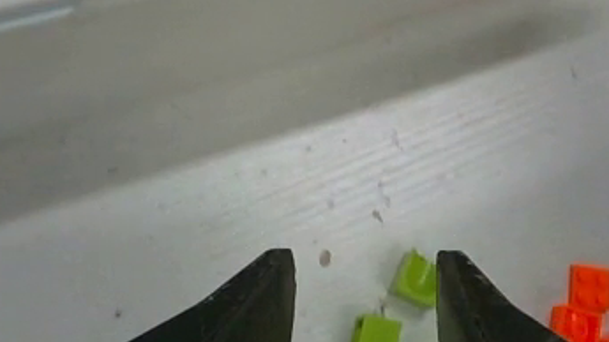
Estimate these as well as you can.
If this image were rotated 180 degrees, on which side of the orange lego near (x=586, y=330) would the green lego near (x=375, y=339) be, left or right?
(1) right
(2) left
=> 1
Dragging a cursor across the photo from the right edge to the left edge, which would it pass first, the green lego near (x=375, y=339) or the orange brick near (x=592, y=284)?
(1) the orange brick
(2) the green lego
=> 1
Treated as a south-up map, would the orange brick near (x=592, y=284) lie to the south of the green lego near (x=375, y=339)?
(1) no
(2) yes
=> 2
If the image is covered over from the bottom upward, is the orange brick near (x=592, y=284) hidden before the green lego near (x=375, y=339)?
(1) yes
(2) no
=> 2
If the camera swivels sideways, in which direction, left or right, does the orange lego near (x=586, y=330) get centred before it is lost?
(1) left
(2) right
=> 2
